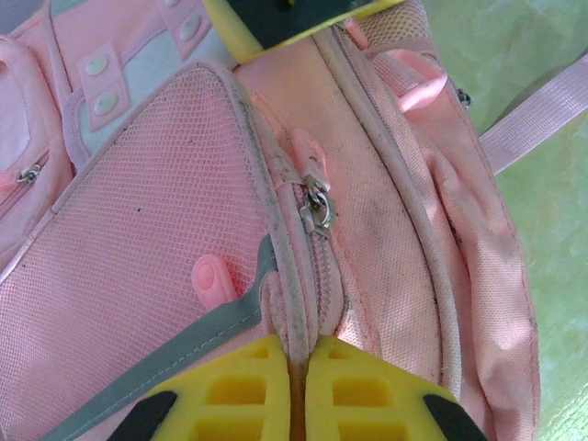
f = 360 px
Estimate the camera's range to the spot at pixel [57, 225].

Roughly 17.2 centimeters.

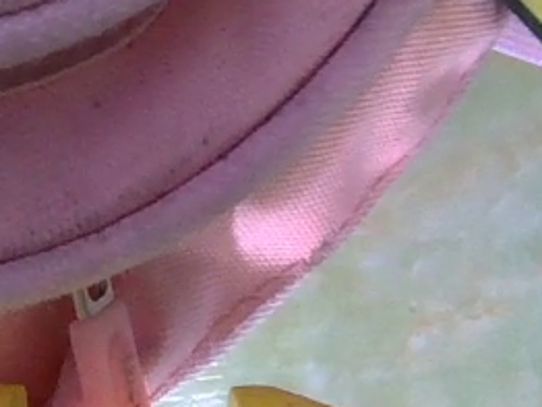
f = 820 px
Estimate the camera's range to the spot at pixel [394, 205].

Roughly 21.6 centimeters.

